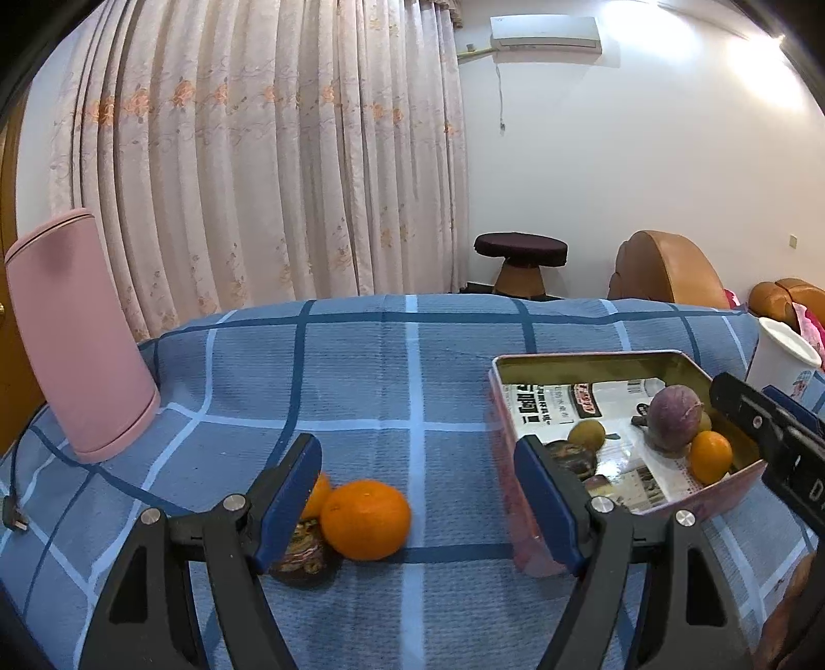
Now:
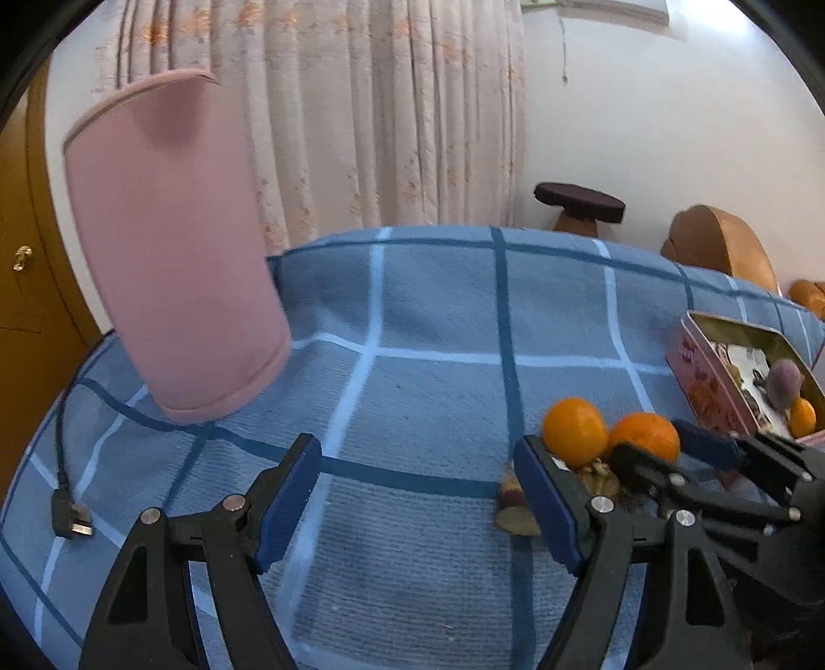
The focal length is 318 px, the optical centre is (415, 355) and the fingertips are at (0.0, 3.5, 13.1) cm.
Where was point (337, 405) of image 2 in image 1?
[159, 457]
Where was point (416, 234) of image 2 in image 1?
[243, 316]
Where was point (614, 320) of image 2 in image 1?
[417, 377]
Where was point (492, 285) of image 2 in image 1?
[290, 357]
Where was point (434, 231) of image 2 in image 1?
[258, 311]
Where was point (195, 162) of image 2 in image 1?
[70, 286]
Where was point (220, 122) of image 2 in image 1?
[87, 252]
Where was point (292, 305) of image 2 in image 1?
[163, 379]
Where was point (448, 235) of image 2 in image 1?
[265, 314]
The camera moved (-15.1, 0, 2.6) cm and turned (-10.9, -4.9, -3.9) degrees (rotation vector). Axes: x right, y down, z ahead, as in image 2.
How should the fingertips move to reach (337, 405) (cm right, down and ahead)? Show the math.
Same point in image 1: (159, 457)
Lens distortion: too large to triangulate
Depth by eye ≈ 19.4 cm
Right of the camera ≈ -4.9 cm
Down from the camera ≈ 3.2 cm
From the fingertips = (right, down, depth) − fingertips = (-4.9, 3.2, 19.4) − (0.0, 3.5, 13.1) = (-4.9, -0.3, 6.3) cm
Would the fingertips close on that exact spot? no
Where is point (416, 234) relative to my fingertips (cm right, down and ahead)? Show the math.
Same point in image 1: (243, 316)
Lens distortion: too large to triangulate
Depth by eye ≈ 27.4 cm
Right of the camera ≈ 0.1 cm
Down from the camera ≈ -11.0 cm
From the fingertips = (right, down, depth) − fingertips = (0.1, -11.0, 27.4) − (0.0, 3.5, 13.1) = (0.1, -14.5, 14.3) cm
Would the fingertips close on that exact spot? no
